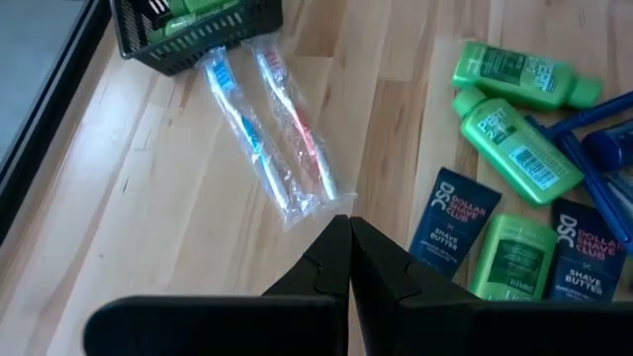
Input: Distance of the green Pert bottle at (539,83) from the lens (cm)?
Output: Approximately 22.9 cm.
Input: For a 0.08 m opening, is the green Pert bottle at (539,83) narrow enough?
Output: yep
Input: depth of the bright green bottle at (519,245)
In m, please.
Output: That's 0.197 m.
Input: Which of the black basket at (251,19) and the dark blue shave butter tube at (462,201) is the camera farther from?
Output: The black basket, I'd say.
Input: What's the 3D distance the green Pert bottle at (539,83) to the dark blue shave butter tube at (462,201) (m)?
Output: My estimate is 0.103 m.
